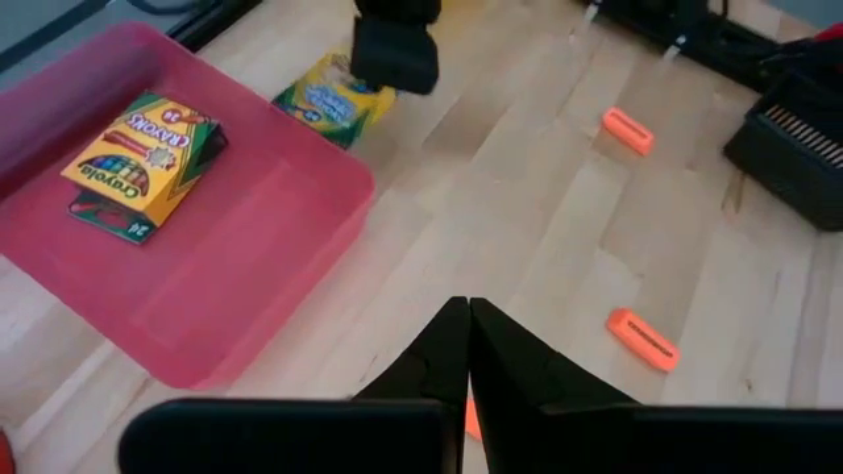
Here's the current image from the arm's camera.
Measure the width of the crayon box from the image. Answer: around 8.1 cm
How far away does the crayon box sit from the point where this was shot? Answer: around 32.8 cm
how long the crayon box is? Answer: around 12.2 cm
